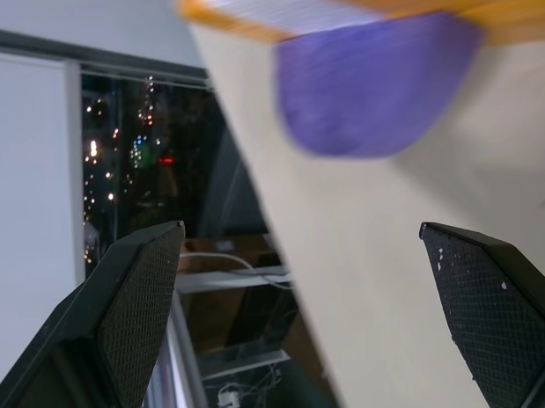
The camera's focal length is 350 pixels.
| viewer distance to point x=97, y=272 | 7 cm. |
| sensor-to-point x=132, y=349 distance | 7 cm. |
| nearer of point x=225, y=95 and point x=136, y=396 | Point x=136, y=396. |
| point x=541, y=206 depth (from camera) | 11 cm. |
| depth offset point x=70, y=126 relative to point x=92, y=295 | 75 cm. |
